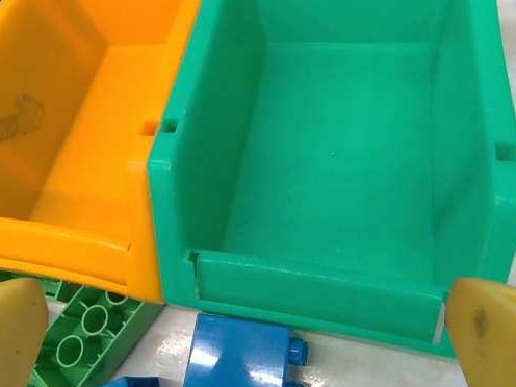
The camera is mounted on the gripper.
[request] Which vertical line of a 3x3 composition grid lies farther from the orange-yellow bin at (32, 140): left or right?
A: left B: right
[reply] B: right
[request] If a printed copy of the photo were rotated by 180 degrees twice, where would the green plastic bin at (338, 169) be, right or left?
A: right B: left
[reply] A: right
[request] If air were blown at the orange-yellow bin at (32, 140) from the photo's middle outward, which way would the orange-yellow bin at (32, 140) be pushed, right or left?
A: left B: right
[reply] A: left
